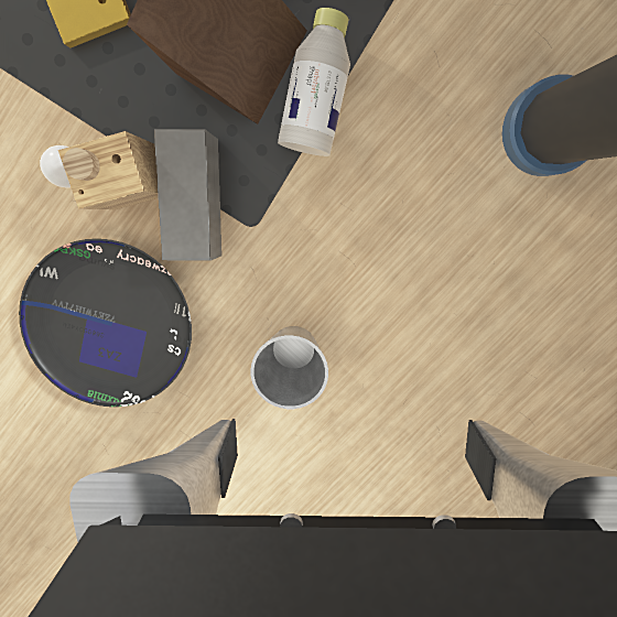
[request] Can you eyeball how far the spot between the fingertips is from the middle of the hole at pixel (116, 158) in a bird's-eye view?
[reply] 22.4 centimetres.
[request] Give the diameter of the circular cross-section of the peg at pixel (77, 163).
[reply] 2.6 centimetres.
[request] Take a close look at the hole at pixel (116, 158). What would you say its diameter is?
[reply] 0.8 centimetres.
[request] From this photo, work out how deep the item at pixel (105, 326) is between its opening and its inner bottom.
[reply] 1.3 centimetres.
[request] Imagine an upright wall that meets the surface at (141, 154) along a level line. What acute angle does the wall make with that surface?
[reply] 0°.
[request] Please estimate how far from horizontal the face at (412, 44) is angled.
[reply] 0°.
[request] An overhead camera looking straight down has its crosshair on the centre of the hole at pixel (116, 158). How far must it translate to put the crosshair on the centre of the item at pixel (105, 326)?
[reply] 17.2 centimetres.
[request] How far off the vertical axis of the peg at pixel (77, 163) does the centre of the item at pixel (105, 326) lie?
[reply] 16.1 centimetres.
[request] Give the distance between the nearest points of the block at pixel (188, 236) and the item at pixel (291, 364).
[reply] 9.4 centimetres.
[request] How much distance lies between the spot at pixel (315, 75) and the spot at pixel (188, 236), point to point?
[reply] 18.2 centimetres.
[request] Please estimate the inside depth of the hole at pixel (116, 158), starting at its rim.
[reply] 1.0 centimetres.
